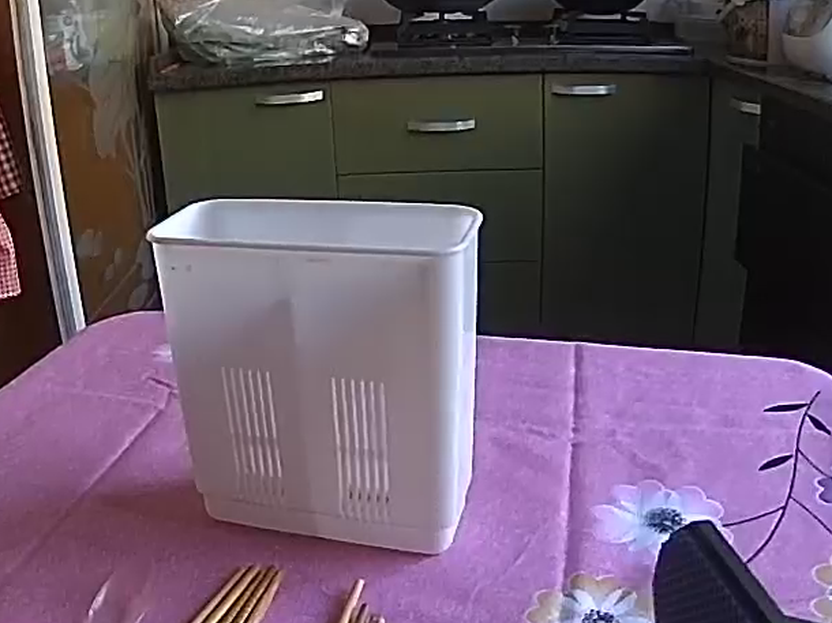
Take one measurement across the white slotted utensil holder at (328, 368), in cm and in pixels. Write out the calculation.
Real span ≈ 16.6 cm
Opposite edges: (304, 535), (314, 200)
Span in pixels = sqrt((314 - 304)^2 + (535 - 200)^2) = 335 px
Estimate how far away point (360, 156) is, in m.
1.870
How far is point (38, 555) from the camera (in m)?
0.416
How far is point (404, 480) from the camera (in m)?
0.379
